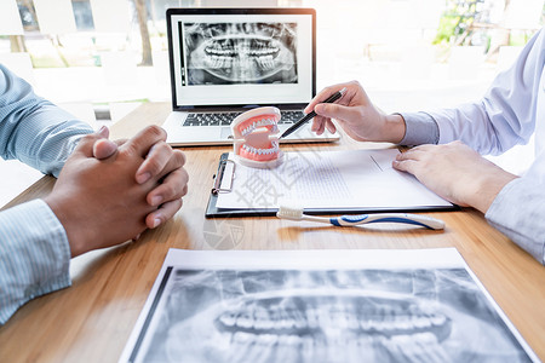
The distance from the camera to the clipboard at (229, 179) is 635 millimetres.
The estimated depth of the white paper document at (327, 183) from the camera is 636 millimetres.
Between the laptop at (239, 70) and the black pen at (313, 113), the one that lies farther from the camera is the laptop.
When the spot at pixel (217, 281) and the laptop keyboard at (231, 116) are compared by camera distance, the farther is the laptop keyboard at (231, 116).
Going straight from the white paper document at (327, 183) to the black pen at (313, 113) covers 130 millimetres.
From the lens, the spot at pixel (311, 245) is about 524 millimetres away.
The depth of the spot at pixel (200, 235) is 542 millimetres.
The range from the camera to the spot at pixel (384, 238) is 530 millimetres.
